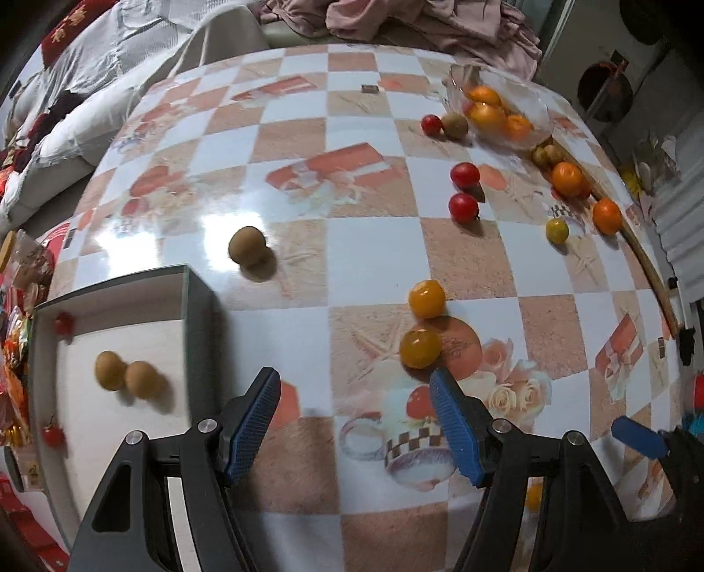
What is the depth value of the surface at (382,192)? 0.191 m
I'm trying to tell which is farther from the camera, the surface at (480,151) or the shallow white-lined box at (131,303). the surface at (480,151)
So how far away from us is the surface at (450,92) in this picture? 0.204 m
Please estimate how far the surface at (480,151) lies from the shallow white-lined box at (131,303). 0.329 m
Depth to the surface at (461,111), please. 0.207 m
